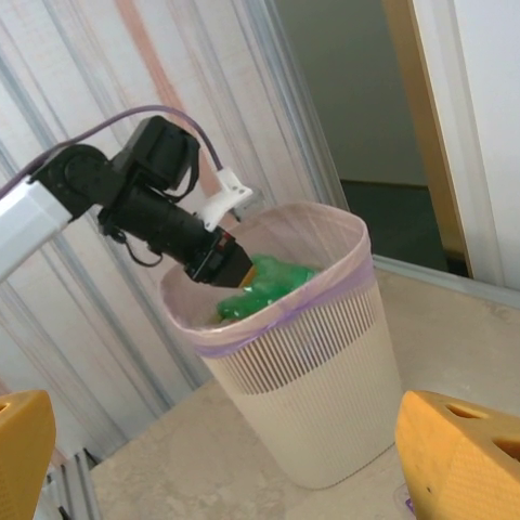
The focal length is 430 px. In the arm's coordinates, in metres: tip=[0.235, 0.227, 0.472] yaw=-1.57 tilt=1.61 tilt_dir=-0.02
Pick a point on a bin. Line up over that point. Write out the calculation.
Bin: pixel (310, 378)
Where the gripper would land: below the image
Gap right in the image: about -0.011 m
Gap up in the image: about 0.291 m
Image right, in the arm's axes = (cos(yaw), sin(yaw)) = (cos(-1.57), sin(-1.57)) = (0.001, -1.000)
Image up, in the arm's axes = (-sin(yaw), cos(yaw)) = (1.000, 0.001)
Move = gap right * image right + gap up * image up = -0.011 * (0.001, -1.000) + 0.291 * (1.000, 0.001) = (0.291, 0.011) m
New position = tip + move = (0.235, 0.227) + (0.291, 0.011) = (0.526, 0.238) m
Distance to move = sqrt(0.291^2 + 0.011^2) = 0.291 m
Lined up before moving (within 0.02 m)? 0.291 >= 0.02, so no
